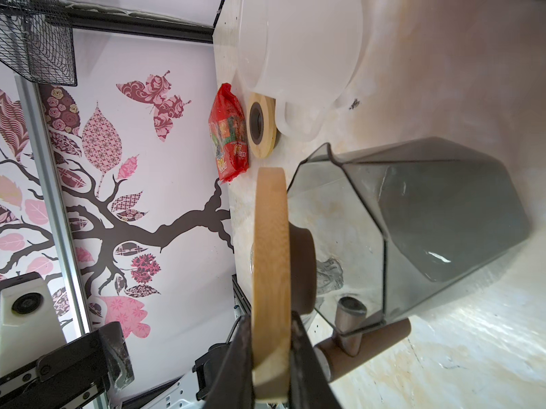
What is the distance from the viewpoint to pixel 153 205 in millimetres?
690

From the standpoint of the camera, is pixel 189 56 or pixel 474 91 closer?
pixel 474 91

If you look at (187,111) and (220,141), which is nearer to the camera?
(220,141)

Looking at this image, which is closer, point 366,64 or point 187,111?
point 366,64

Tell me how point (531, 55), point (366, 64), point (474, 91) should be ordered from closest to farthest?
point (531, 55), point (474, 91), point (366, 64)

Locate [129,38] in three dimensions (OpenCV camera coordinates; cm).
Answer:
(-38.9, -42.2, 59.9)

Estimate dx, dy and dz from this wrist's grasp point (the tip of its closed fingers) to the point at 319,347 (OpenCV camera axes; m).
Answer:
(0.031, 0.035, 0.047)

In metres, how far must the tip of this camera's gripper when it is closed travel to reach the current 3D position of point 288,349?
0.029

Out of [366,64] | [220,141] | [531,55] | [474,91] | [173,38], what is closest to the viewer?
[531,55]

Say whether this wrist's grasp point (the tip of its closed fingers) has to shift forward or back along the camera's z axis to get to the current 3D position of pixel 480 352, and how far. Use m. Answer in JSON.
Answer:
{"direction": "forward", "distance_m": 0.050}

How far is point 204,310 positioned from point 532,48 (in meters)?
0.891

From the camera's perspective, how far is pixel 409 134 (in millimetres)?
164

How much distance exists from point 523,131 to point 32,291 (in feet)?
1.299

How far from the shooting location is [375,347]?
15.1cm

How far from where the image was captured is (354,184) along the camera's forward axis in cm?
9.1

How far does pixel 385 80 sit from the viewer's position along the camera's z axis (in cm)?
17.4

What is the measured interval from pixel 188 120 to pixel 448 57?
0.686 m

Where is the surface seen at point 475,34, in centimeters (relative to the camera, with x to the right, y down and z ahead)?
(11.0, -8.7, 12.2)

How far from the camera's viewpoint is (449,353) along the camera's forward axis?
0.540 feet

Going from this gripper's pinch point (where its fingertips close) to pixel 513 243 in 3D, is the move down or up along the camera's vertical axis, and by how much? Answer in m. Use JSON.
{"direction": "up", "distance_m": 0.029}

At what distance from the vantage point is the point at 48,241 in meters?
0.597

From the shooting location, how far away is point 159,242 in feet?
2.338

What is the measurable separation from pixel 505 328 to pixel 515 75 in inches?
4.99

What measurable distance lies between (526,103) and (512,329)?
112 mm

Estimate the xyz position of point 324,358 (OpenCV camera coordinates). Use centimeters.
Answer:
(3.0, 8.4, 13.7)

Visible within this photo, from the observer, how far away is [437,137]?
148 millimetres

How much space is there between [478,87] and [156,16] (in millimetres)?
760
